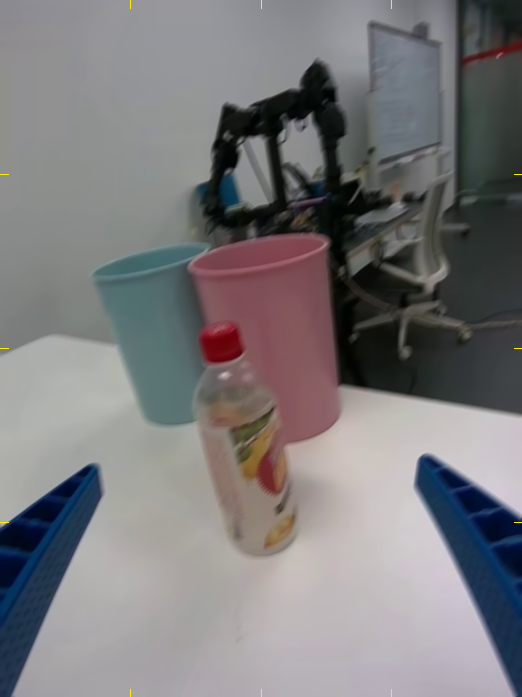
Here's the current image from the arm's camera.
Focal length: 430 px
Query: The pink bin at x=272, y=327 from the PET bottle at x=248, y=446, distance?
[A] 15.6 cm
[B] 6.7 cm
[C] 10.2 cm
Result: A
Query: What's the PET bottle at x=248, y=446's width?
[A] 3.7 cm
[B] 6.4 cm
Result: B
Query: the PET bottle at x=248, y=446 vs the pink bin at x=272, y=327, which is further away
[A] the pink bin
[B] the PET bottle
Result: A
